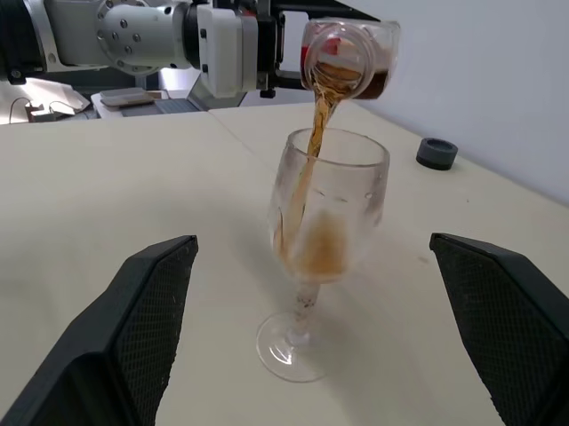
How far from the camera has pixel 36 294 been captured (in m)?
0.30

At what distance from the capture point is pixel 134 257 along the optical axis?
7.8 cm

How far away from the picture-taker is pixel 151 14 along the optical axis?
259 mm

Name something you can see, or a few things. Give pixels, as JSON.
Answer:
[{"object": "drink", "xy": [313, 154]}]

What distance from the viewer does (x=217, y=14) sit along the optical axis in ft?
0.67

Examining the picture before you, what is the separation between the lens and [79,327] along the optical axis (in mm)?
61

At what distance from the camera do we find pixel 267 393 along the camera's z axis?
0.25 metres

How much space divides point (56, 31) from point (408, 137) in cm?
64.0

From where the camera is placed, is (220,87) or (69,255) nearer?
(220,87)

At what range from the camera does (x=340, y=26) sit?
19.0 centimetres

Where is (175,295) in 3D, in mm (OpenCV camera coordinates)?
(-25, 20, 84)

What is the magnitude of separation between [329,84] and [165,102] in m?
0.94

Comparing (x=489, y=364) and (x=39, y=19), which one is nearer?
(x=489, y=364)

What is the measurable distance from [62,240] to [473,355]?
0.38m

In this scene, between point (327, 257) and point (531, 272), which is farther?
point (327, 257)

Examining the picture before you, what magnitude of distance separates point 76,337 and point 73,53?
285 millimetres

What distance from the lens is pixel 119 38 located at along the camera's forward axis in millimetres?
265

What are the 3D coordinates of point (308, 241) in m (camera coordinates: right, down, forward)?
(0.017, 0.017, 0.212)
